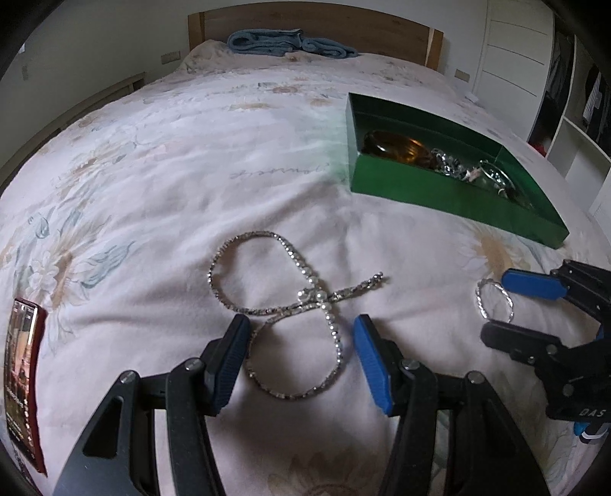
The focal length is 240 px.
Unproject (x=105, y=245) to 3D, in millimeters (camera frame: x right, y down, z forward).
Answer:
(-151, -9, 132)

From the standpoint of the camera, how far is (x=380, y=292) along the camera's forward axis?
0.404ft

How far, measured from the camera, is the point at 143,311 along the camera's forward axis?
105 millimetres

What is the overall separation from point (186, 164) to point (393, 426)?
255mm

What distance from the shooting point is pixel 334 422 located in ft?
0.273

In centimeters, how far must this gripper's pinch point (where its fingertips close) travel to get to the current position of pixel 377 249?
6.2

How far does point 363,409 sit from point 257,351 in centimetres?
5.6

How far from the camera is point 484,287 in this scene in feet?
0.411

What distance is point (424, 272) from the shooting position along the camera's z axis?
0.432 feet

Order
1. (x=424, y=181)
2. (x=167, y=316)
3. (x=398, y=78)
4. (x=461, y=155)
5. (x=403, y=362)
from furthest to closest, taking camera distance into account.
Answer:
(x=398, y=78)
(x=461, y=155)
(x=424, y=181)
(x=167, y=316)
(x=403, y=362)

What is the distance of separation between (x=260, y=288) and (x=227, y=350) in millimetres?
43

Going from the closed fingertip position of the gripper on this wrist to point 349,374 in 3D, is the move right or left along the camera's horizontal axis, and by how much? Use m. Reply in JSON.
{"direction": "right", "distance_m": 0.022}

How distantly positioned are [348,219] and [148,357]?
0.147m

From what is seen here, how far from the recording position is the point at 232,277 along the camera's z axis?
123 millimetres

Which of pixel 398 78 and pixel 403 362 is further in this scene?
pixel 398 78

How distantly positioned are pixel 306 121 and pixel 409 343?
0.892 feet

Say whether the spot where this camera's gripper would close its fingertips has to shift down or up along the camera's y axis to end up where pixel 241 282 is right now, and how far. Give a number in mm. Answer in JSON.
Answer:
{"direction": "up", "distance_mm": 21}

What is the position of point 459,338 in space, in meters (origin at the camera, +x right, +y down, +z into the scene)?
(0.089, 0.046, 0.106)

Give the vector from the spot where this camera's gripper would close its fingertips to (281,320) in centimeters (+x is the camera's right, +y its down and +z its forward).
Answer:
(-1.0, -0.4, -2.0)

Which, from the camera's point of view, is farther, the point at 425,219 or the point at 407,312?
the point at 425,219

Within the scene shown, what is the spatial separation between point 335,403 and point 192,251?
0.115 meters

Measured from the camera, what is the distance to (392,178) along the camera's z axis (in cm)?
16.0

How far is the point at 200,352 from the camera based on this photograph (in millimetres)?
97

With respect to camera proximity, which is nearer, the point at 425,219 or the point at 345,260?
the point at 345,260

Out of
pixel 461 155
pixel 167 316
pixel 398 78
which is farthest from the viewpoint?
pixel 398 78

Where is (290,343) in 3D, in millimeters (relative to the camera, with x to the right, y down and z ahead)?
(-6, 40, 104)

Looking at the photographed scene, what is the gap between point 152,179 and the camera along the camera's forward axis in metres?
0.181
